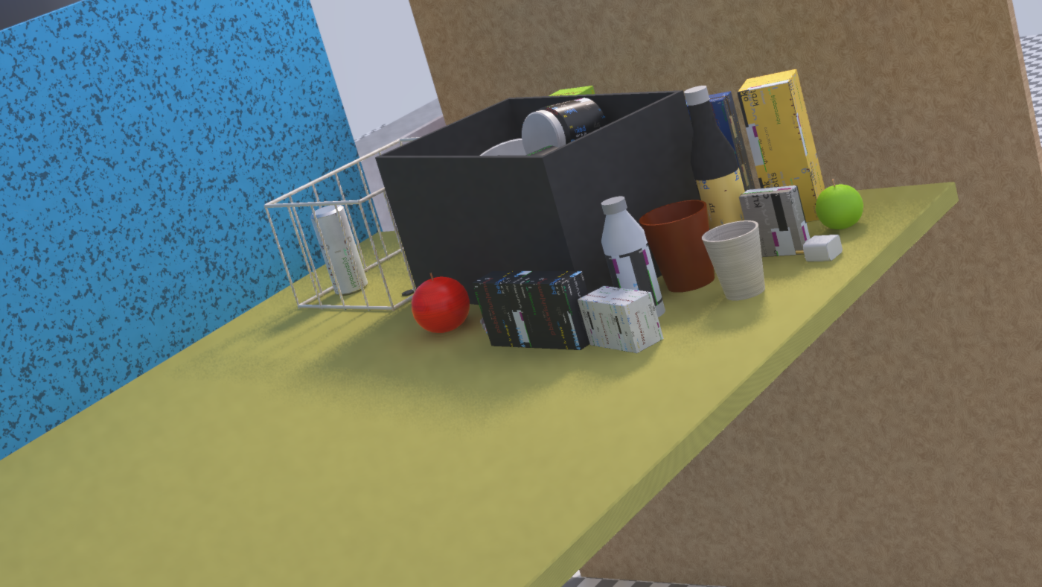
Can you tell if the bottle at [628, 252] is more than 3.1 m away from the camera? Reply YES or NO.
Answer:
NO
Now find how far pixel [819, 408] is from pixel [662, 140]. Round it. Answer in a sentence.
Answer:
The direct distance between pixel [662, 140] and pixel [819, 408] works out to 0.8 m.
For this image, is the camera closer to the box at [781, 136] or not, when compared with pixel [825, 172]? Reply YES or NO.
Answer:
YES
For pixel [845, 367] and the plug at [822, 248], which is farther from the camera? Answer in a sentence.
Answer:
When pixel [845, 367] and the plug at [822, 248] are compared by camera distance, the farther is pixel [845, 367].
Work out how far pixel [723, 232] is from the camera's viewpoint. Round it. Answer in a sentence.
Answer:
Measured from the camera, pixel [723, 232] is 2.2 m away.
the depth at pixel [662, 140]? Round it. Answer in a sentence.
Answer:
Pixel [662, 140] lies at roughly 2.4 m from the camera.
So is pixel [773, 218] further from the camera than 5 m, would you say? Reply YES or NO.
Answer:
NO
